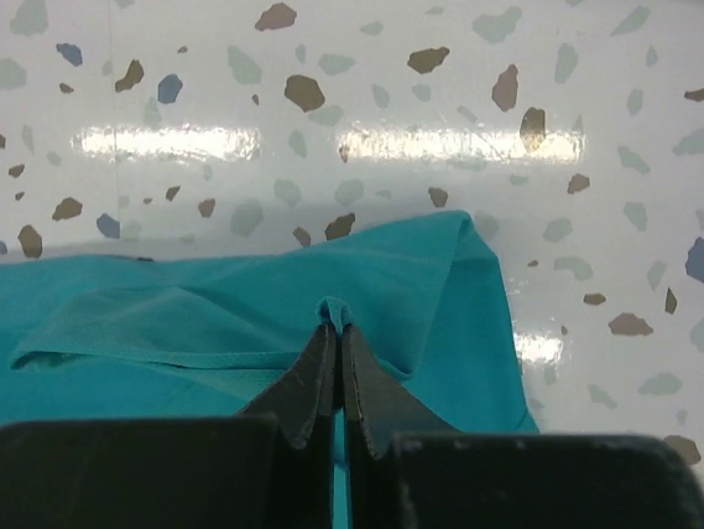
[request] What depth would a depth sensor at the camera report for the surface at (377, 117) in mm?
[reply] 242
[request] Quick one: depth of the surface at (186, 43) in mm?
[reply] 246
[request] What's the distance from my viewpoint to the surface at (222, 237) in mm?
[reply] 259
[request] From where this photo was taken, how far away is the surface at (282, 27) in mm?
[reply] 240
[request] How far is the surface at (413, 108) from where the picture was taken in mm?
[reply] 240
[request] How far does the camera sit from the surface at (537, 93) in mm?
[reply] 233
